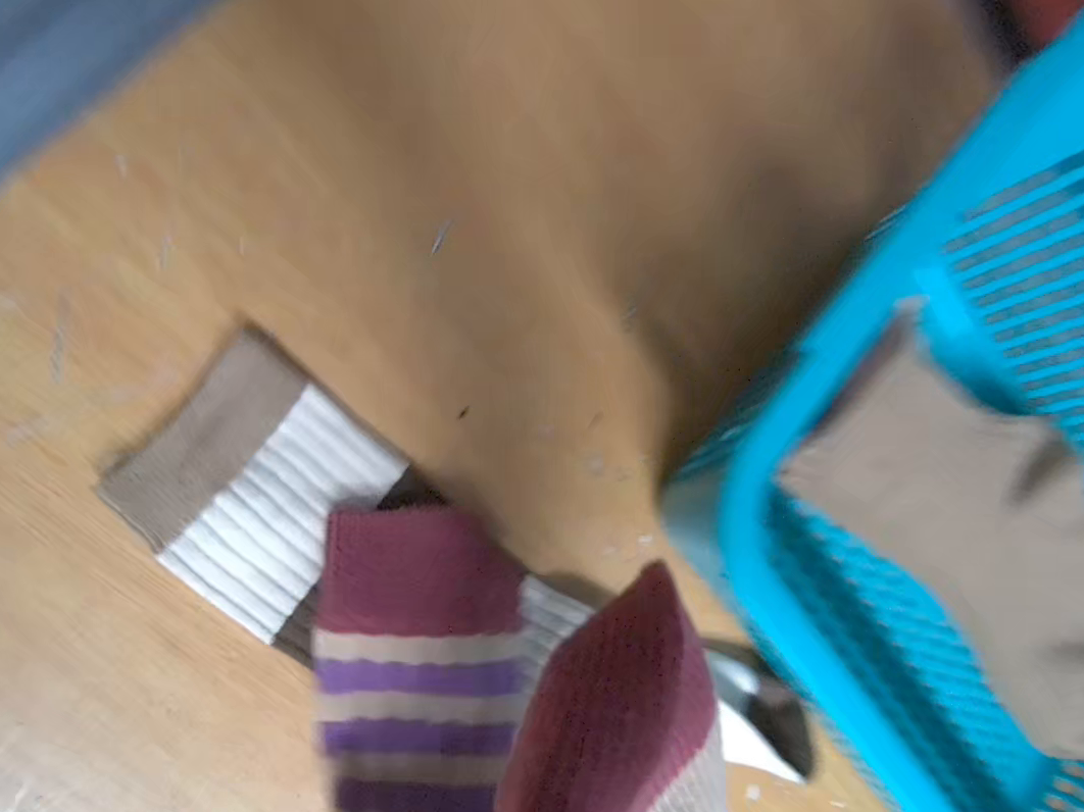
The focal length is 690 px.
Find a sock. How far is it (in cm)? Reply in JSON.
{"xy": [957, 487], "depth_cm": 32.2}
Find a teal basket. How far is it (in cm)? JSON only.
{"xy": [1080, 244], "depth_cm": 30.2}
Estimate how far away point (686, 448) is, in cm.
31.0
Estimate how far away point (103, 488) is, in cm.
22.3
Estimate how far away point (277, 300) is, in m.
0.242
